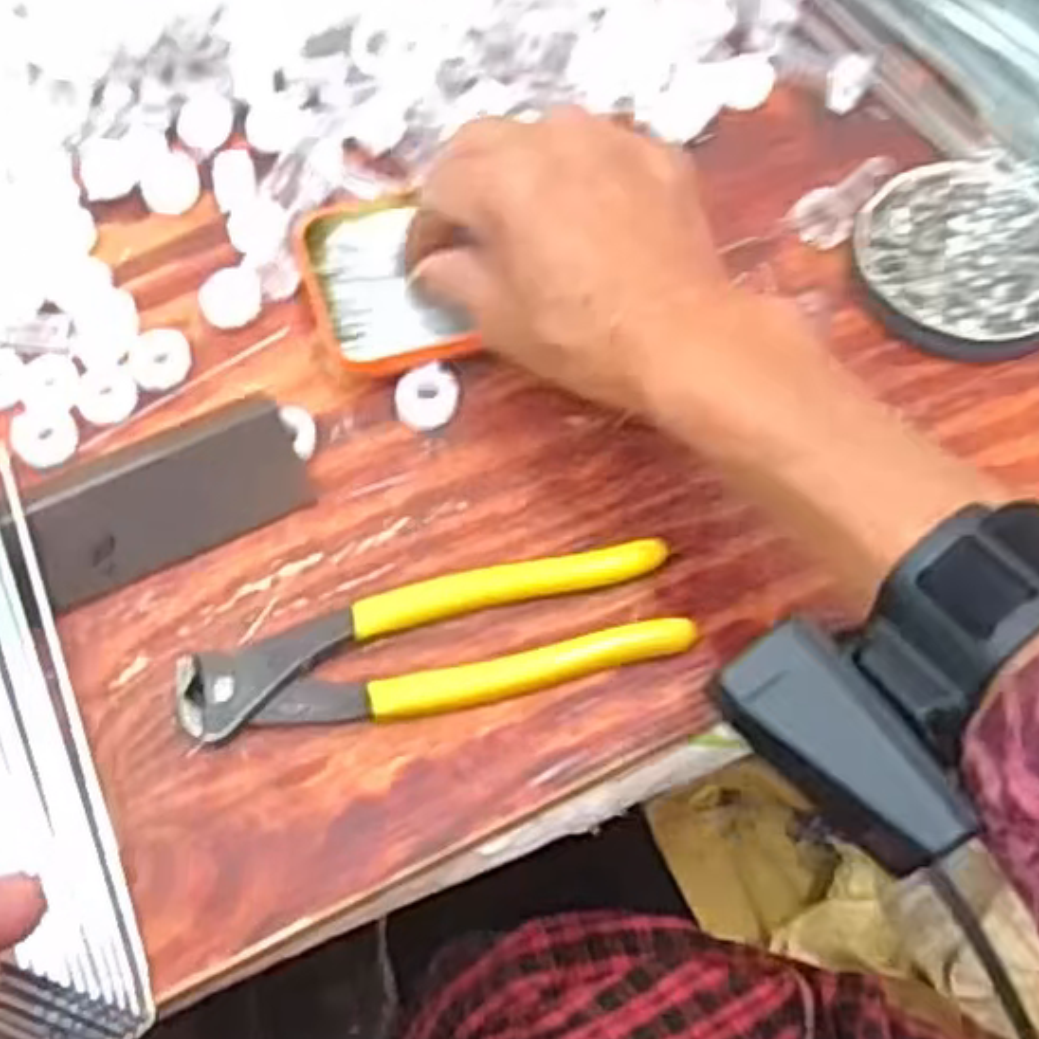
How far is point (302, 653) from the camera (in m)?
0.399
